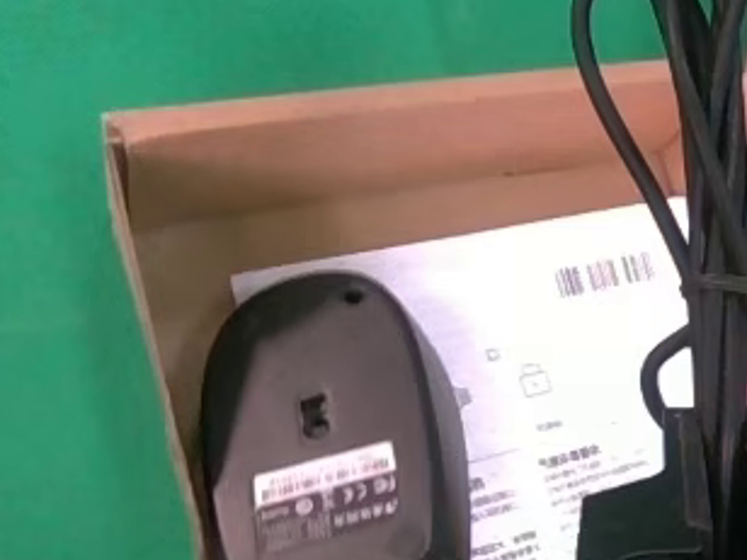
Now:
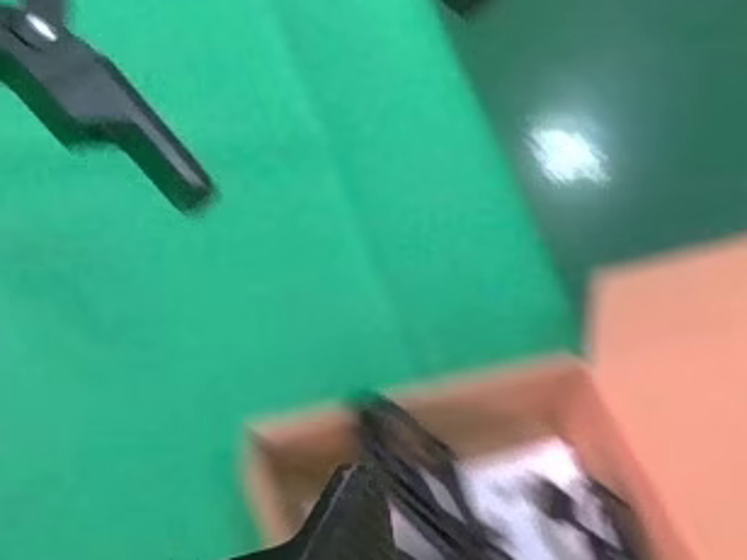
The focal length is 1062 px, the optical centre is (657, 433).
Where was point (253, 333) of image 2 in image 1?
out of view
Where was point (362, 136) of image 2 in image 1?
out of view
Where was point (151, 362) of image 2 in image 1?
out of view
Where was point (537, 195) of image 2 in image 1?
out of view
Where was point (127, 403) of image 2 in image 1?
out of view
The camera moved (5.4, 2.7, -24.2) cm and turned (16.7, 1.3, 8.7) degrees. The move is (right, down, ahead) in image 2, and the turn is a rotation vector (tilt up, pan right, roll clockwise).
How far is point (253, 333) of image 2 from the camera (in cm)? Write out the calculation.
In image 1: out of view, so can't triangulate
Estimated depth ≈ 55.5 cm
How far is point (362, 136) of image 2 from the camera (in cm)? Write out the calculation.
In image 1: out of view, so can't triangulate
Estimated depth ≈ 66.5 cm
